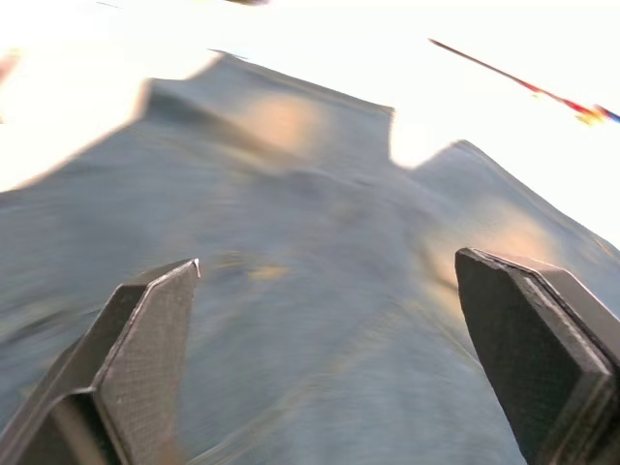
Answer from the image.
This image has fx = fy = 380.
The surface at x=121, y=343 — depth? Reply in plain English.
Looking through the camera, the surface at x=121, y=343 is about 6.4 centimetres away.
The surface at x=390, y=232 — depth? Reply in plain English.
Looking through the camera, the surface at x=390, y=232 is about 28.6 centimetres away.
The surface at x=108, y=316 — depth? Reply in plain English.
Looking through the camera, the surface at x=108, y=316 is about 6.9 centimetres away.
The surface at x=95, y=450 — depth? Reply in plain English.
Looking through the camera, the surface at x=95, y=450 is about 6.1 centimetres away.
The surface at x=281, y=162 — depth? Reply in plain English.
Looking through the camera, the surface at x=281, y=162 is about 32.0 centimetres away.
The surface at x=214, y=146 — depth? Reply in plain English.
Looking through the camera, the surface at x=214, y=146 is about 32.6 centimetres away.
